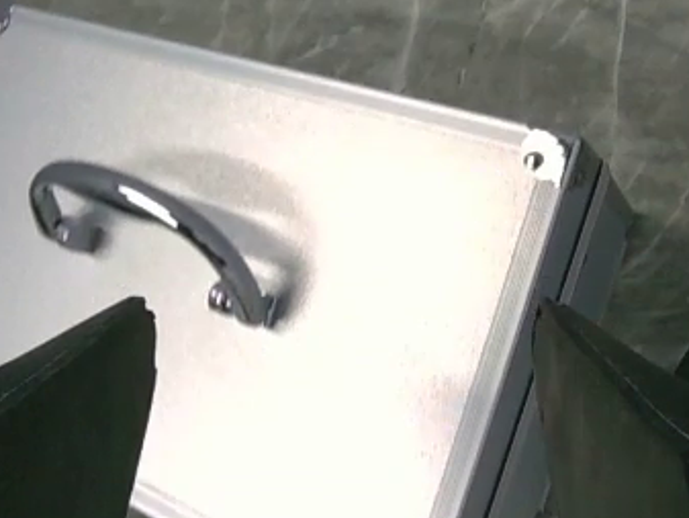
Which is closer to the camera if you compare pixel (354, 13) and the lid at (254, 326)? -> lid at (254, 326)
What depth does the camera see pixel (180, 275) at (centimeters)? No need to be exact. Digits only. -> 28
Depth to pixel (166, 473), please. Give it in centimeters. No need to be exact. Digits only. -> 27
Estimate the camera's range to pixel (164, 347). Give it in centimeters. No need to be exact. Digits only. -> 28
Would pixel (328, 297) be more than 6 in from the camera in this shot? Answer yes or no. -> yes
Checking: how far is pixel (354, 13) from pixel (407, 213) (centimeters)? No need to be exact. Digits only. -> 23
